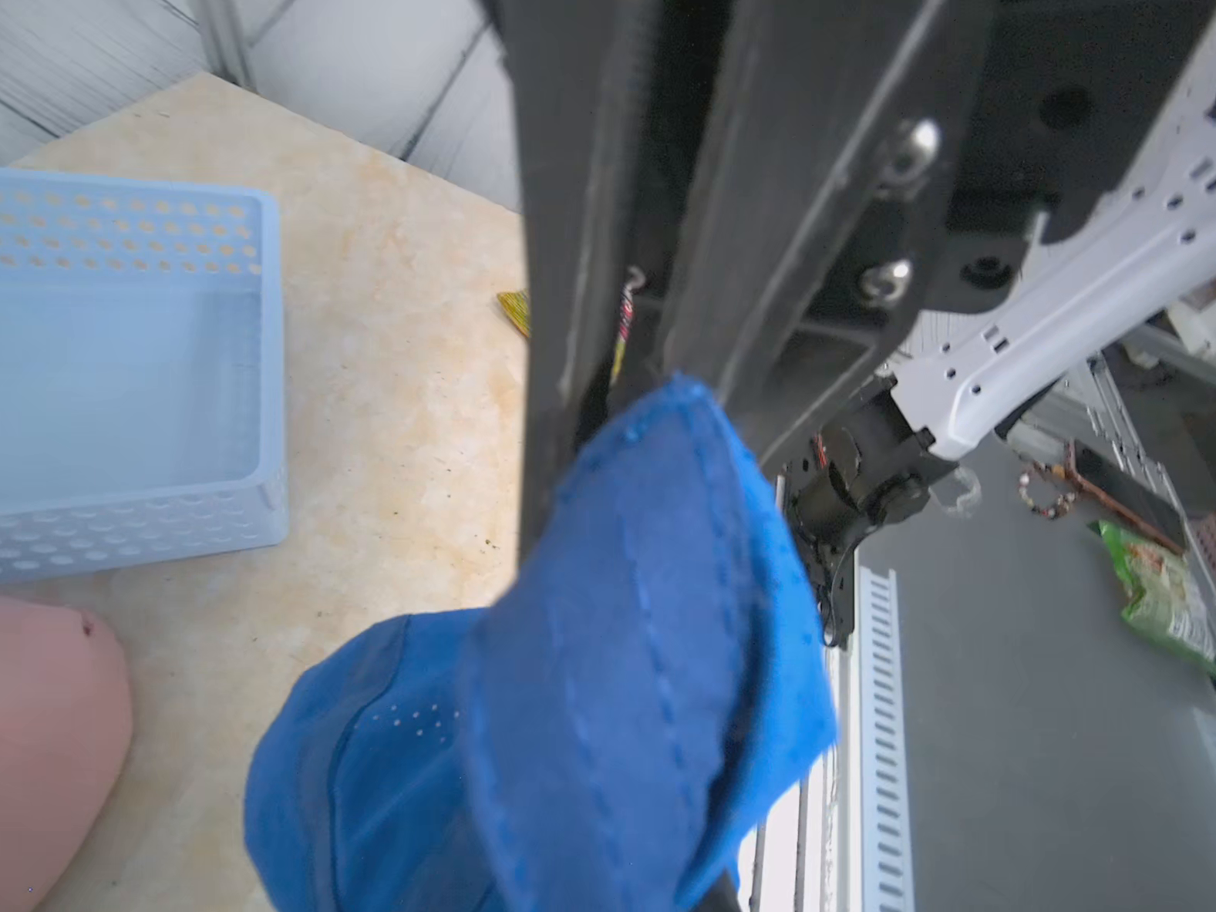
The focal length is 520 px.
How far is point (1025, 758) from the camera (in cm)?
42.3
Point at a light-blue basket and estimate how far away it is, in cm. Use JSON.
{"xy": [82, 318], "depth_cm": 37.0}
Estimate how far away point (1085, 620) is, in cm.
52.4
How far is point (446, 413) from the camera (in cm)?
42.8
